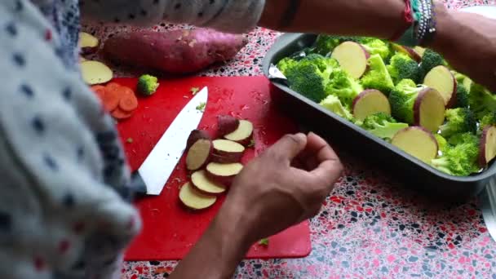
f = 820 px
Question: what is distance of the metal baking tray to the camera
(in cm)
Answer: Its depth is about 102.7 cm.

Question: what is distance of the sliced sweet potato near column 417, row 143 to the camera
(in cm)
Answer: Its depth is about 104.4 cm.

Question: what is distance of the whole sweet potato near column 174, row 50 to the camera
(in cm)
Answer: Its depth is about 117.7 cm.

Question: what is distance of the kitchen knife to the camera
(in cm)
Answer: Its depth is about 108.1 cm.

Question: what is distance of the green broccoli near column 383, row 126 to the camera
(in cm)
Answer: Its depth is about 107.4 cm.

